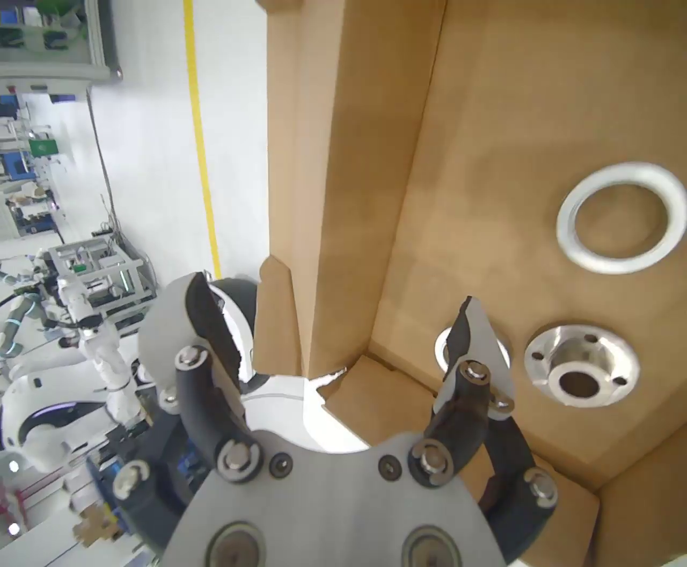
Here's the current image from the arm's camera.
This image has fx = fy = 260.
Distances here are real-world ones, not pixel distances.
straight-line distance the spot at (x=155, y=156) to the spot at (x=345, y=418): 2.5 meters.
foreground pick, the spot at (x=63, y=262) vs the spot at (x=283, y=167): The spot at (x=283, y=167).
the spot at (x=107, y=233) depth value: 3.4 meters.
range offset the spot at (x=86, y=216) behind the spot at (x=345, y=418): 3.9 meters.
